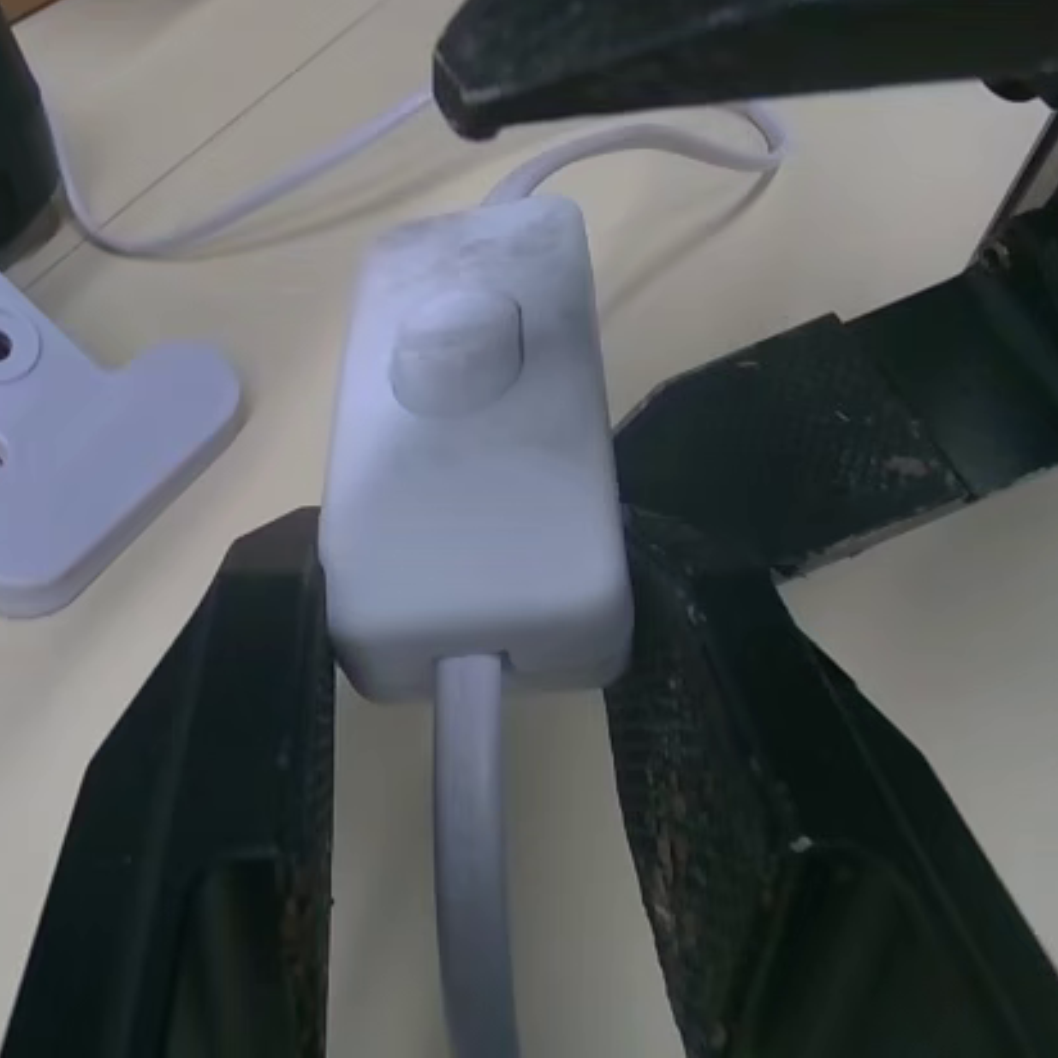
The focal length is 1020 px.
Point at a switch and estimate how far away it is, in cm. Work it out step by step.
Pixel: (473, 450)
Edges: (328, 462), (612, 437)
Span in pixels = sqrt((612 - 328)^2 + (462 - 437)^2) = 285 px
Actual span: about 2.6 cm
Depth = focal length * actual span / span in pixels = 1020 * 2.6 / 285 = 9.3 cm
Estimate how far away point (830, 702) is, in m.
0.07
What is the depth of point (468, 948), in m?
0.08
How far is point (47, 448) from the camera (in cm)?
21.4
